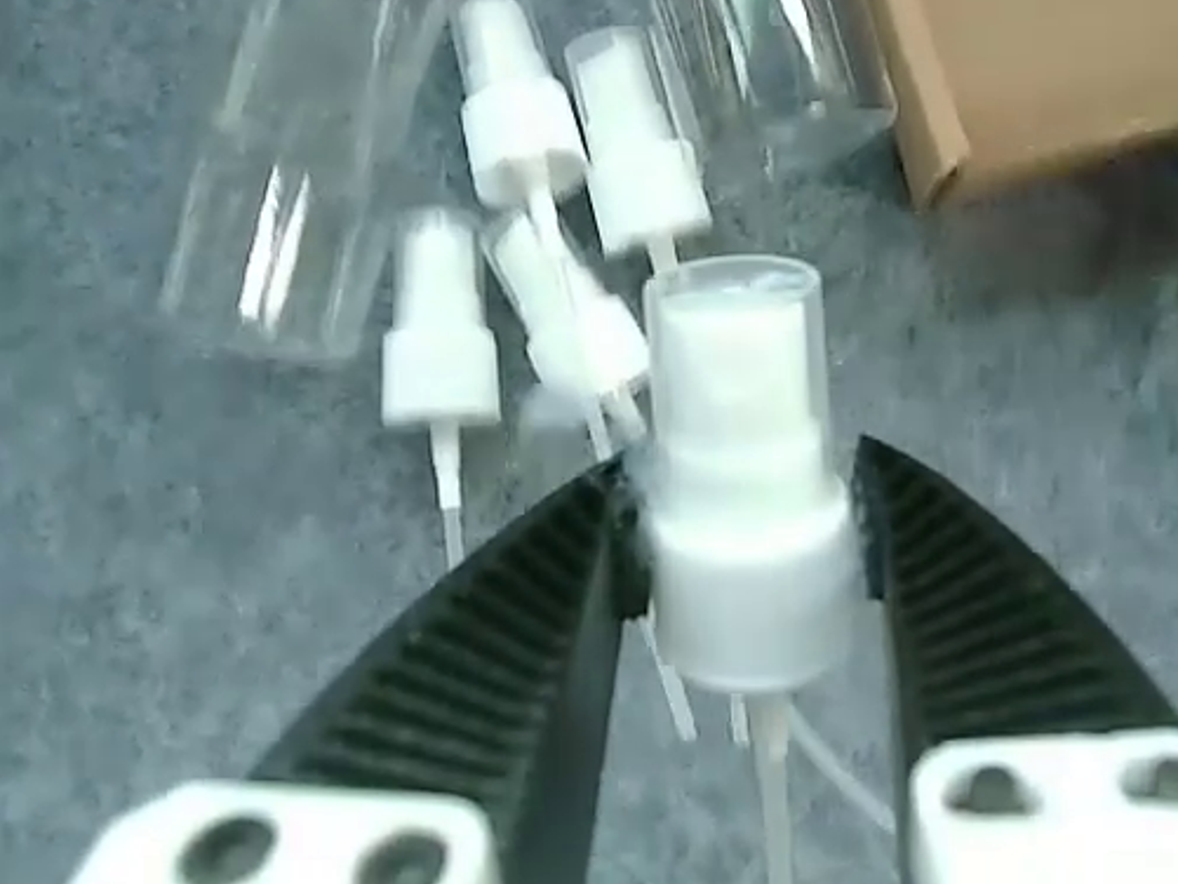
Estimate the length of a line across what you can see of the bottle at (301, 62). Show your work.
Physical size ≈ 4.1 cm
Edges: (238, 46), (415, 93)
Size in pixels = √((415 − 238)² + (93 − 46)²) = 183 px
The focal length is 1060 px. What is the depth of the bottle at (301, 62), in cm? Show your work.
Depth = focal length × physical size ÷ size in pixels = 1060 × 4.1 ÷ 183 = 23.7 cm
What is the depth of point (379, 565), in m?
0.223
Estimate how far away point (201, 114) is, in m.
0.231
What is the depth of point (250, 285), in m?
0.228
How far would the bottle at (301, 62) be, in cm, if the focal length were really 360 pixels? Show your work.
Depth = focal length × physical size ÷ size in pixels = 360 × 4.1 ÷ 183 = 8.1 cm
